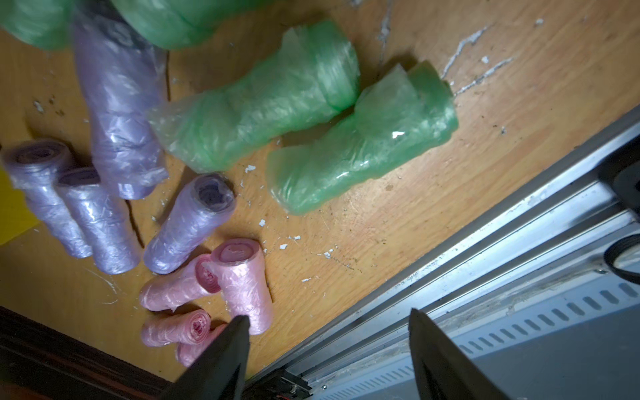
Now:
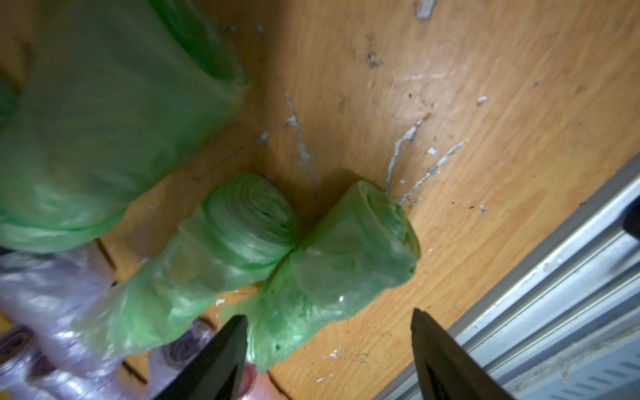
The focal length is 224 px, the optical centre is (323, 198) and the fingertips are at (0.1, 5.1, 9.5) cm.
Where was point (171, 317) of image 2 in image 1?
[231, 138]
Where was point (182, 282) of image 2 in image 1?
[263, 94]
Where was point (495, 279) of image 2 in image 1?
[487, 206]
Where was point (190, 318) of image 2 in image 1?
[241, 150]
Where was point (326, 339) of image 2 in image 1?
[328, 235]
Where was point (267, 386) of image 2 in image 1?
[260, 271]
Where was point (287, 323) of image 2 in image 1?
[331, 165]
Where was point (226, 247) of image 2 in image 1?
[318, 66]
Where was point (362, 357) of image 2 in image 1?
[352, 262]
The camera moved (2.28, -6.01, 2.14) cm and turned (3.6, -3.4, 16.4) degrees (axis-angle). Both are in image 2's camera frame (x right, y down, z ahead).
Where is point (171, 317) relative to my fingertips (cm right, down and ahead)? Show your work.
Match in image 1: (231, 138)
Lens distortion: small, but non-square pixels can throw off triangulation
Estimated depth ≈ 10.1 cm
Right of the camera ≈ -6.9 cm
Down from the camera ≈ 5.0 cm
Offset = (right, down, depth) - fingertips = (-6.9, 5.0, 10.1) - (0.1, 5.1, 9.5) = (-7.0, -0.1, 0.6) cm
Is that point where the fingertips would close? no
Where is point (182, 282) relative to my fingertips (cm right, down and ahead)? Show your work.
Match in image 1: (263, 94)
Lens distortion: small, but non-square pixels can throw off triangulation
Estimated depth ≈ 8.9 cm
Right of the camera ≈ -5.6 cm
Down from the camera ≈ 3.1 cm
Offset = (right, down, depth) - fingertips = (-5.6, 3.1, 8.9) - (0.1, 5.1, 9.5) = (-5.7, -2.0, -0.6) cm
Is that point where the fingertips would close? no
